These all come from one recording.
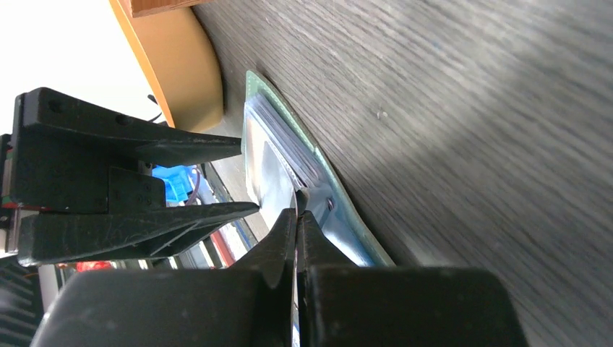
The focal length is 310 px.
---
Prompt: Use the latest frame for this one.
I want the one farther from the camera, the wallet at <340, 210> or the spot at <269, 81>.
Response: The spot at <269, 81>.

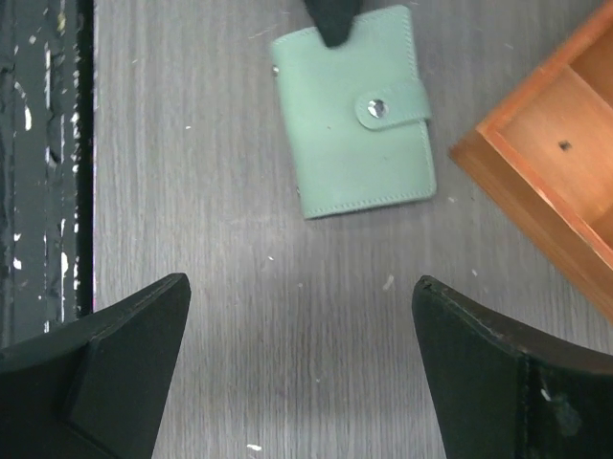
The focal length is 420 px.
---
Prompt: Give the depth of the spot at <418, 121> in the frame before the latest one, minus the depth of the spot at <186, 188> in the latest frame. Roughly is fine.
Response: -164 mm.

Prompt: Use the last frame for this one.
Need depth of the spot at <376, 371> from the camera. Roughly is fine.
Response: 240 mm.

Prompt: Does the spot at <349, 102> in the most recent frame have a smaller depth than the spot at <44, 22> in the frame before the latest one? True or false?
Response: True.

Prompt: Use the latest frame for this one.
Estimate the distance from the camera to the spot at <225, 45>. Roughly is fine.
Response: 251 mm.

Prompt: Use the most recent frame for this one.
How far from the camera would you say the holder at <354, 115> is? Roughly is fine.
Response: 229 mm.

